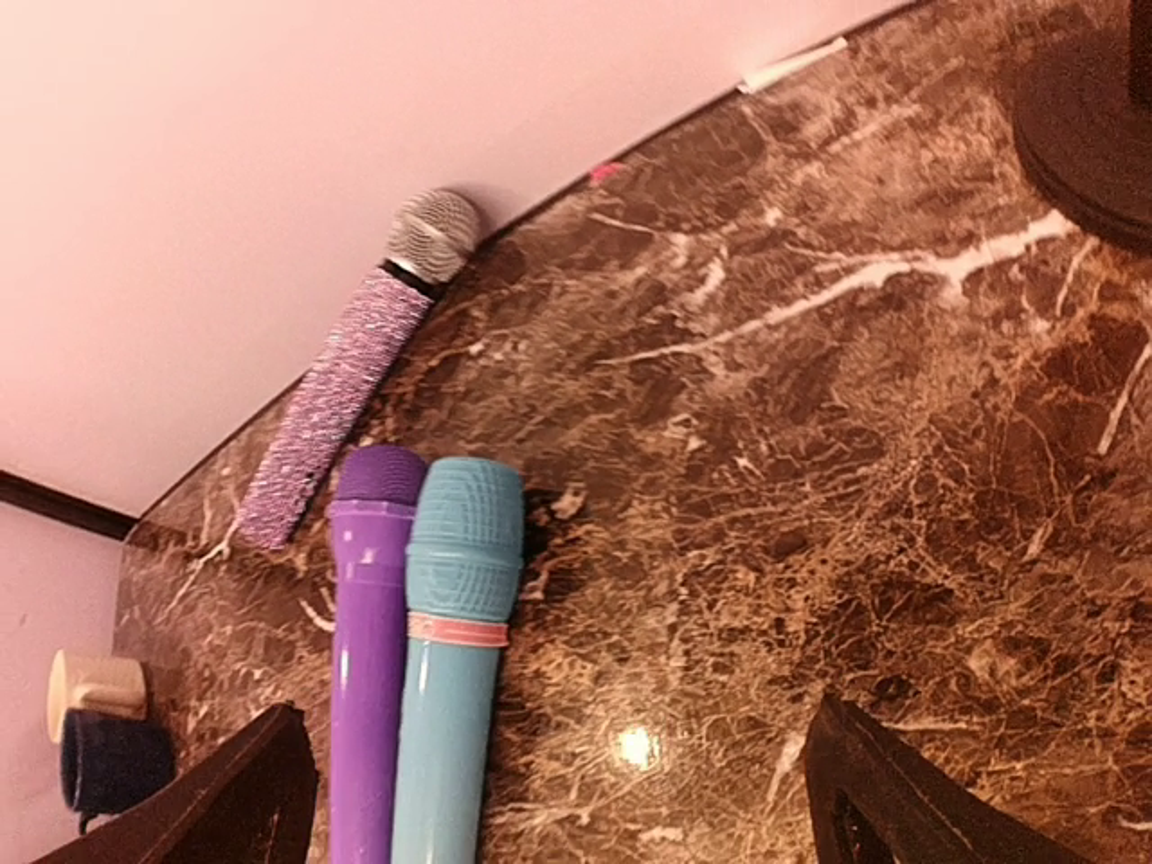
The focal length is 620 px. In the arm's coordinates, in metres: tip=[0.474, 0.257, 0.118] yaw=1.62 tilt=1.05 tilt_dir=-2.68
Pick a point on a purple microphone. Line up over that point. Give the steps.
Purple microphone: at (373, 508)
Spot straight below the gripper: (757, 726)
Error right in the image ≈ -0.130 m
Error up in the image ≈ 0.085 m
Image right, in the arm's axes = (cos(yaw), sin(yaw)) = (cos(1.62), sin(1.62)) = (-0.049, 0.999)
Image up, in the arm's axes = (-sin(yaw), cos(yaw)) = (-0.999, -0.049)
Move = error right · image right + error up · image up = -0.130 · (-0.049, 0.999) + 0.085 · (-0.999, -0.049) = (-0.079, -0.134) m
Target = tip + move = (0.474, 0.257) + (-0.079, -0.134) = (0.395, 0.123) m
Length of the move = √((-0.079)² + (-0.134)²) = 0.156 m
Lined up before the move (within 0.02 m)? 0.156 ≥ 0.02, so no
